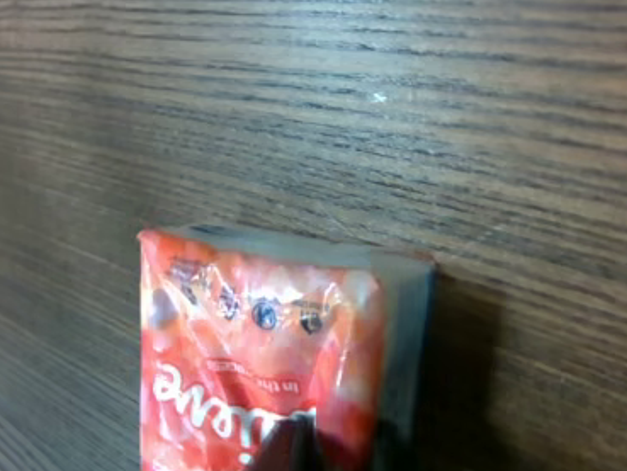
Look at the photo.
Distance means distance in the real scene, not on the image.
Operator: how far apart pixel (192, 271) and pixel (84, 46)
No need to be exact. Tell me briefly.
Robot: The straight-line distance between pixel (192, 271) and pixel (84, 46) is 4 in.
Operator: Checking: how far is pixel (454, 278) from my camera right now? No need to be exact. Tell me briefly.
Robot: The depth at pixel (454, 278) is 4 in.
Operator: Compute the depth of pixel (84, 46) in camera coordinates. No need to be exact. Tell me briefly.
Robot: The image puts pixel (84, 46) at a depth of 6 in.
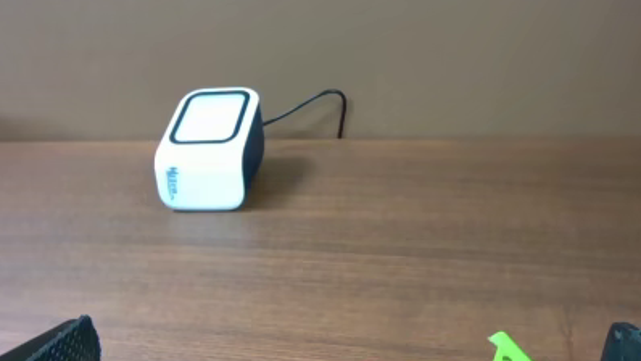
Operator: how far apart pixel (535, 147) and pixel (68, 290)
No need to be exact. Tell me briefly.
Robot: The straight-line distance between pixel (535, 147) and pixel (68, 290) is 19 in.
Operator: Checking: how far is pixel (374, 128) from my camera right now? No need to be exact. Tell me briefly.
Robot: The depth at pixel (374, 128) is 25 in.
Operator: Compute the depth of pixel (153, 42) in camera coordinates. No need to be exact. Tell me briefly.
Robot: The image puts pixel (153, 42) at a depth of 25 in.
